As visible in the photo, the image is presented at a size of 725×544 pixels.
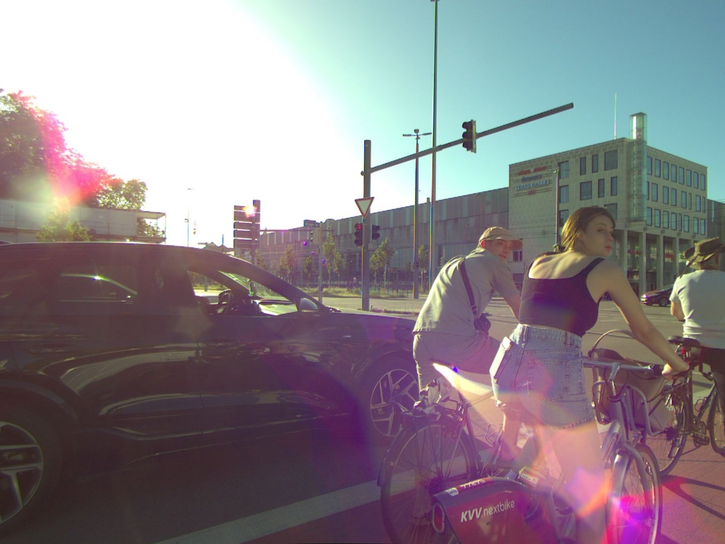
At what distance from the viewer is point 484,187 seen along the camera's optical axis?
79110 mm

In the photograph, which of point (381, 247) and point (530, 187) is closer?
point (381, 247)

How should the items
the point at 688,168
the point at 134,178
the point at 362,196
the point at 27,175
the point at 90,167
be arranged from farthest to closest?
the point at 688,168 → the point at 134,178 → the point at 27,175 → the point at 90,167 → the point at 362,196

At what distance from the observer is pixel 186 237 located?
42344mm

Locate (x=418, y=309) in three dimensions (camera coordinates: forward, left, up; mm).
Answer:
(2650, -331, -215)

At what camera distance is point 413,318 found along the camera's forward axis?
2631 mm

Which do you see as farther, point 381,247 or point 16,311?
point 381,247

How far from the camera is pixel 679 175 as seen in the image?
72.0 meters

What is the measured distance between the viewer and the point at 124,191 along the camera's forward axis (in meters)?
61.6

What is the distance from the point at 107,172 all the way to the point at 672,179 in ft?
279

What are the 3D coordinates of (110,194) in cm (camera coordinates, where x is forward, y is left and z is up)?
(5979, 3457, 1013)

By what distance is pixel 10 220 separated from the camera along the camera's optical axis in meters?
39.1

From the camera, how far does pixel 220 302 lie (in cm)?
457

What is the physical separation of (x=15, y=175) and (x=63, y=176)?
20.6 ft

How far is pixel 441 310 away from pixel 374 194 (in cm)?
1400

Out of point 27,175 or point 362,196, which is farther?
point 27,175

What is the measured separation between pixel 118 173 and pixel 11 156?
65.2 ft

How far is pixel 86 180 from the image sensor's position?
51.3 metres

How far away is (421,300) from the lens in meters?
2.55

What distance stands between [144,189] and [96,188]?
245 inches

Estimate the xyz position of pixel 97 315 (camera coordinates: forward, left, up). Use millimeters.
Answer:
(2811, 1712, -271)

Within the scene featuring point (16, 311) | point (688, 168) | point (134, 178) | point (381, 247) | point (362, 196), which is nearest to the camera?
point (16, 311)

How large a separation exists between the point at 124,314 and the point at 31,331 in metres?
0.50
